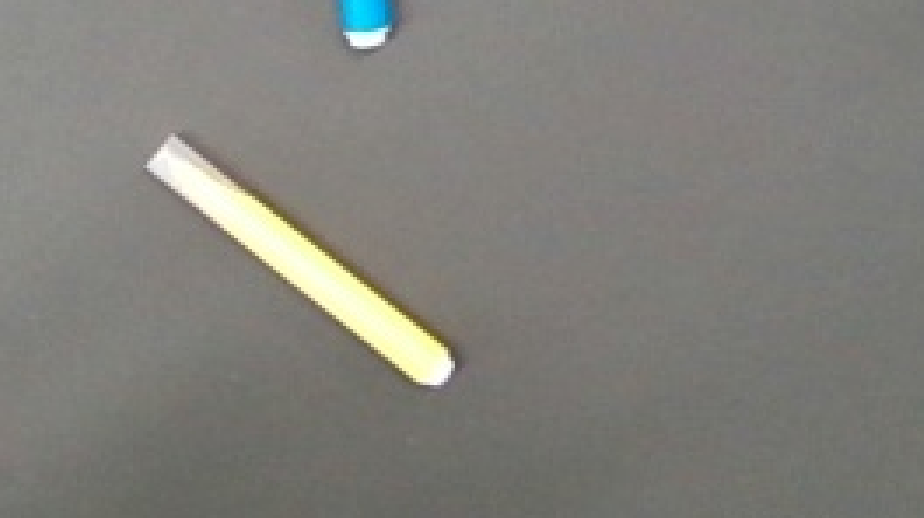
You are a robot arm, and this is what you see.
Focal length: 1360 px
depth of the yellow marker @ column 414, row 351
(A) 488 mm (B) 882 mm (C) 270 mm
(A) 488 mm
